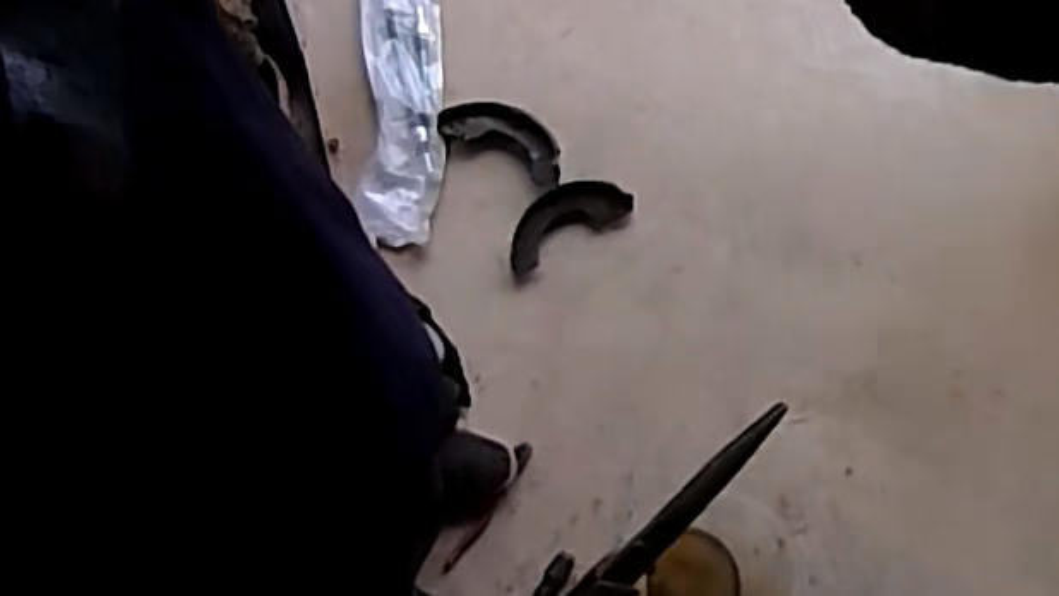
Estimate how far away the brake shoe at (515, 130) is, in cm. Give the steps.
Edge pixels: (438, 113), (560, 158)
Real span parallel to the image plane ~ 19.8 cm
Span in the image = sqrt((560 - 438)**2 + (158 - 113)**2) = 130 px
Focal length ~ 1080 px
Distance from the camera = focal length * real span / span in the image = 1080 * 19.8 / 130 = 164.5 cm
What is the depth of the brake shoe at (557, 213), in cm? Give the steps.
Edge pixels: (510, 269), (634, 196)
Real span parallel to the image plane ~ 21.3 cm
Span in the image = sqrt((634 - 510)**2 + (269 - 196)**2) = 144 px
Distance from the camera = focal length * real span / span in the image = 1080 * 21.3 / 144 = 159.8 cm
